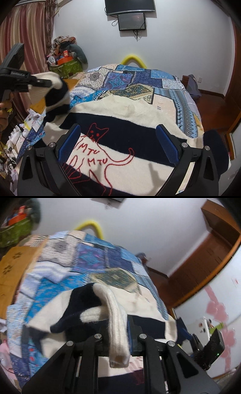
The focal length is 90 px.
How far into the scene is the point at [90, 143], counting from the camera?
21.2 centimeters.
Looking at this photo, is the point at [80, 156] farther from the camera than the patchwork quilt at [135, 78]? True or false?
False.
distance camera the point at [131, 150]
20.1 centimeters.
Is the point at [190, 83] nearer than 50 centimeters to the camera or not? True or false?
False.
